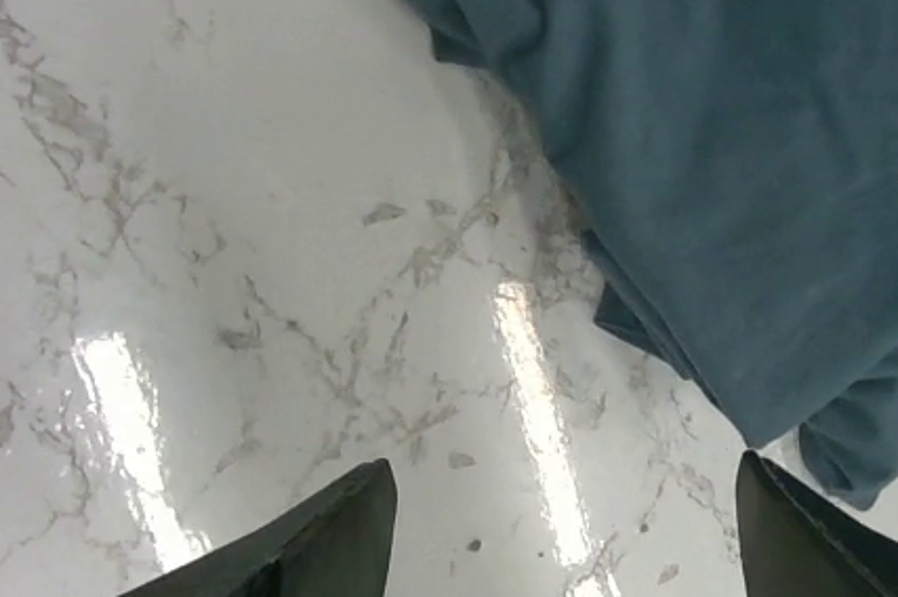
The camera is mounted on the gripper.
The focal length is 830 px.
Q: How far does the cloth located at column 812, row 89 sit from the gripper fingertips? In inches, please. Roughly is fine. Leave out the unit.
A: 8
